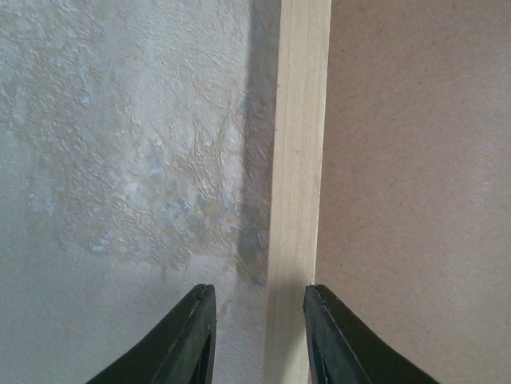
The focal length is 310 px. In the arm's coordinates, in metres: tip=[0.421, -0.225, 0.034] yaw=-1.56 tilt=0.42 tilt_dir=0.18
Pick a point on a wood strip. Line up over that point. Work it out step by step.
Wood strip: pixel (304, 18)
Going straight down, the gripper lands at: (262, 297)
Error right in the picture: about 0.014 m
Error up in the picture: about 0.086 m
Picture right, in the arm's axes = (cos(yaw), sin(yaw)) = (cos(-1.56), sin(-1.56)) = (0.011, -1.000)
Picture up, in the arm's axes = (-sin(yaw), cos(yaw)) = (1.000, 0.011)
Move = error right * picture right + error up * picture up = 0.014 * (0.011, -1.000) + 0.086 * (1.000, 0.011) = (0.086, -0.013) m
New position = tip + move = (0.421, -0.225) + (0.086, -0.013) = (0.507, -0.238) m
Distance to move = sqrt(0.086^2 + (-0.013)^2) = 0.087 m
Lined up before moving (within 0.02 m)? 0.087 >= 0.02, so no
